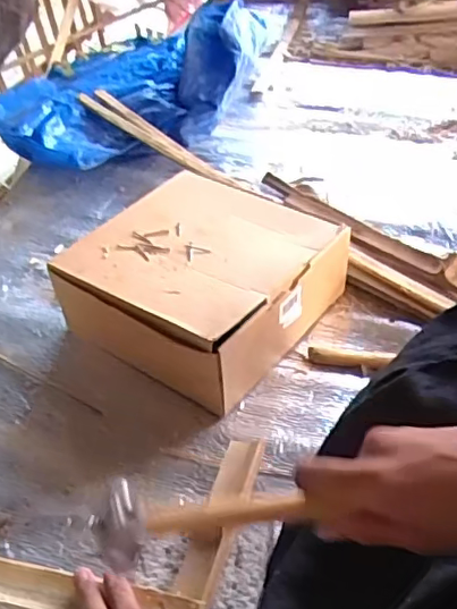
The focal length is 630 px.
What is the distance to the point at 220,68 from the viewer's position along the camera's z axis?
105.4 centimetres

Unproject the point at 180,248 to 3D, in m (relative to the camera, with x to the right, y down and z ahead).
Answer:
(-0.055, -0.063, 0.742)

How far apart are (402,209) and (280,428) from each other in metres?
0.409

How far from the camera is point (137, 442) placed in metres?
0.675

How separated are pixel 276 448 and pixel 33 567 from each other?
0.872ft

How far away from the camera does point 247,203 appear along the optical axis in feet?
2.633

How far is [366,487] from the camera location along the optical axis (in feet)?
1.140

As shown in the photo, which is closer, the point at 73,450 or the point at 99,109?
the point at 73,450

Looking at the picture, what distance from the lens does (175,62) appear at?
129.2 centimetres

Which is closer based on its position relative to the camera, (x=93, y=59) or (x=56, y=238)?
(x=56, y=238)

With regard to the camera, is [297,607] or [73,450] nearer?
[297,607]

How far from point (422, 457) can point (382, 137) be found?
83.8 cm

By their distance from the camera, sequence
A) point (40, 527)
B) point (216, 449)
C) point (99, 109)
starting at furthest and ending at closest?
point (99, 109)
point (216, 449)
point (40, 527)

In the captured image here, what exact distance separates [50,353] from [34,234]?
0.253 metres

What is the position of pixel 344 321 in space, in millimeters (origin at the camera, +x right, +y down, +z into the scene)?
(142, 22, 779)

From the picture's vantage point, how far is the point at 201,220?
30.78 inches

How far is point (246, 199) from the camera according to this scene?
2.659ft

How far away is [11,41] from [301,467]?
1494 millimetres

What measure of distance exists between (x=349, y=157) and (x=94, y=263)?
50.5 cm

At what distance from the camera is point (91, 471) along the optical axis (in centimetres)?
64.0

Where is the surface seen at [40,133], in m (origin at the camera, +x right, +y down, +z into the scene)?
(-0.301, -0.271, 1.036)

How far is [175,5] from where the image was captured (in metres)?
2.192

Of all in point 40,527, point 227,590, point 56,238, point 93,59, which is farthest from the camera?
point 93,59
